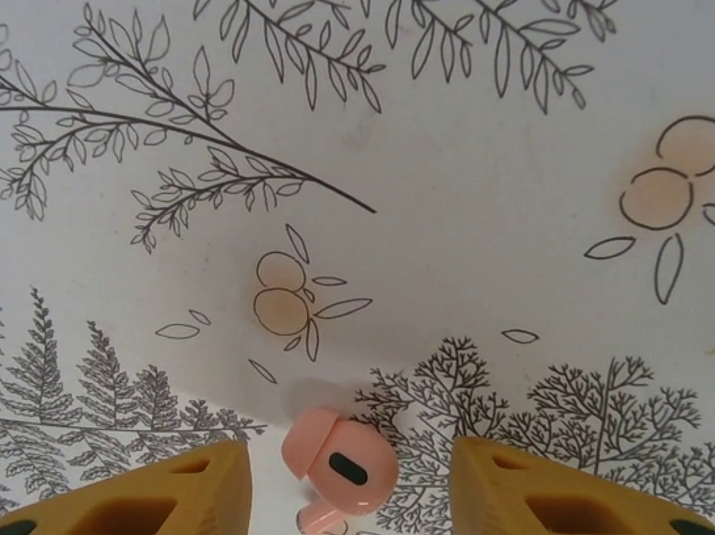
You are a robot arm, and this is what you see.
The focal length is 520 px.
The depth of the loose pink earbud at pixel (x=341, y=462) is 8.8 cm.
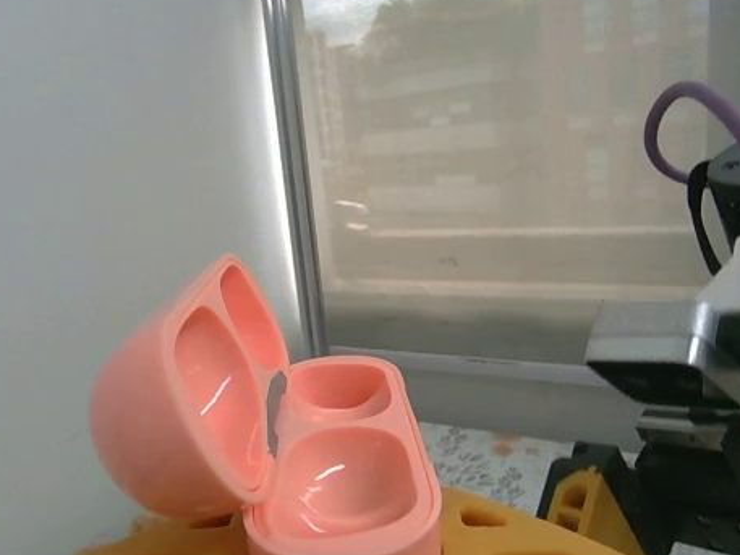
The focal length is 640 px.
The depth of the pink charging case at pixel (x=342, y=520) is 6.7 cm.
